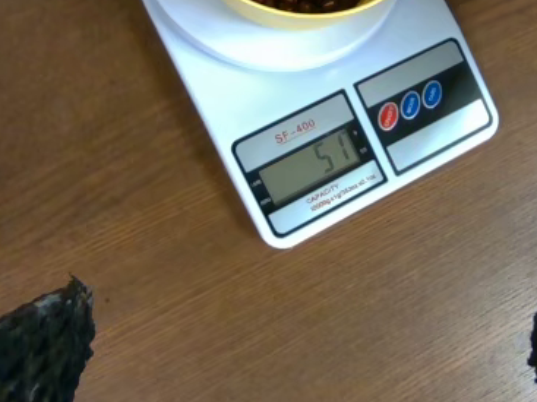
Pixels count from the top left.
Q: So how long's the display at column 296, row 173, in centimetres?
A: 5.1
Q: How wide is the display at column 296, row 173, so I know how far to open the claw, in centimetres?
A: 2.0
